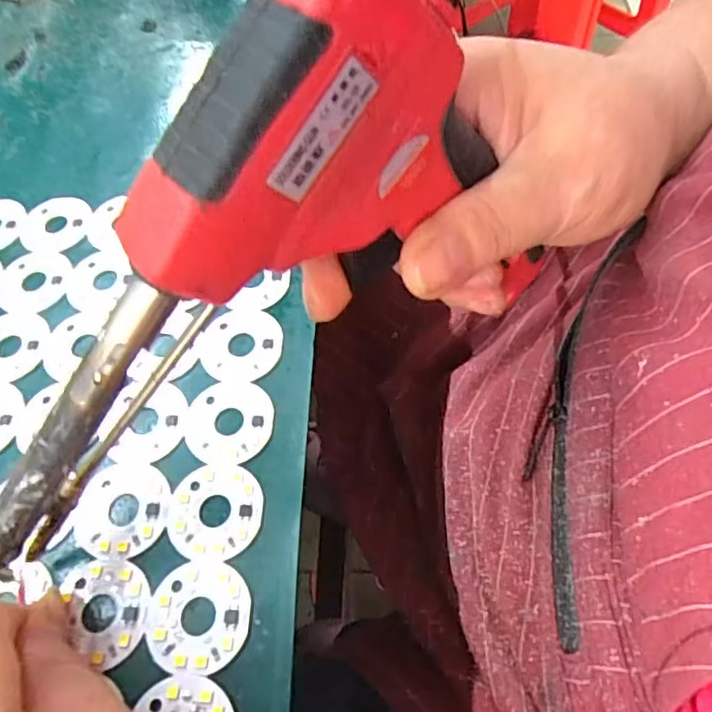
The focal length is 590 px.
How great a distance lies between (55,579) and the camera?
0.189m

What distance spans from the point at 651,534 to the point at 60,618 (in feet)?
0.542

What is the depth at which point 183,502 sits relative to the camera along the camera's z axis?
0.649 ft

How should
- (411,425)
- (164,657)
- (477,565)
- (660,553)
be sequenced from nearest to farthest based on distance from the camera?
1. (660,553)
2. (164,657)
3. (477,565)
4. (411,425)

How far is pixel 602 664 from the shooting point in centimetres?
18.5

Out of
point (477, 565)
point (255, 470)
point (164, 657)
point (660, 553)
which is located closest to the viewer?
point (660, 553)

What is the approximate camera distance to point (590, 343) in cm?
23.6

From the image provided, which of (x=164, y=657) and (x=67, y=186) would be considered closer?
(x=164, y=657)

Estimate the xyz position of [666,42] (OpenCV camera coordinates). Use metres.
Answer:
(0.107, -0.108, 0.195)

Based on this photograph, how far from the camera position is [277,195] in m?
0.133

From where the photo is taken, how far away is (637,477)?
170 mm

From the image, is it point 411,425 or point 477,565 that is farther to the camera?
point 411,425

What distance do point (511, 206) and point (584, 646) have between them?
14.2cm

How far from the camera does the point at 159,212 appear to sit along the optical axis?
5.07 inches

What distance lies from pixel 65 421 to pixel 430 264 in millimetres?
103

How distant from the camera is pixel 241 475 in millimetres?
199

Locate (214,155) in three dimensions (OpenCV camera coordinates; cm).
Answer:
(-3.0, -4.2, 12.2)

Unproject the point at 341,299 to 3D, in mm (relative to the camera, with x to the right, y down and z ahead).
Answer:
(-4, -18, 182)

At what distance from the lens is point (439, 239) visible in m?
0.162

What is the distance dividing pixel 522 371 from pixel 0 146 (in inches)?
10.99

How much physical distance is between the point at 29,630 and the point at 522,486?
0.185m

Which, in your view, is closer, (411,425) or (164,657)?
(164,657)

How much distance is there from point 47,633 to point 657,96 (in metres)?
0.236
